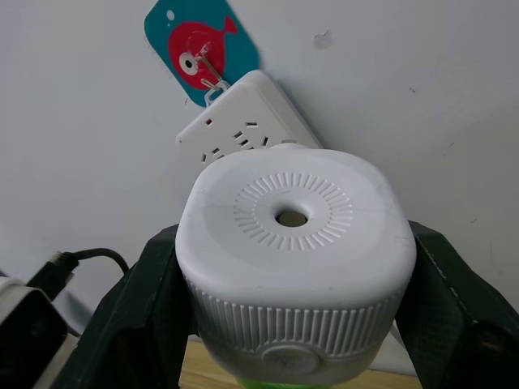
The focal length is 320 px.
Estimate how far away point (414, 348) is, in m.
0.07
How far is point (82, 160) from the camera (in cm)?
38.8
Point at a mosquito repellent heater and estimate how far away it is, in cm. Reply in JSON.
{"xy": [296, 250], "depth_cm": 7.0}
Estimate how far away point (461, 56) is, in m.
0.16
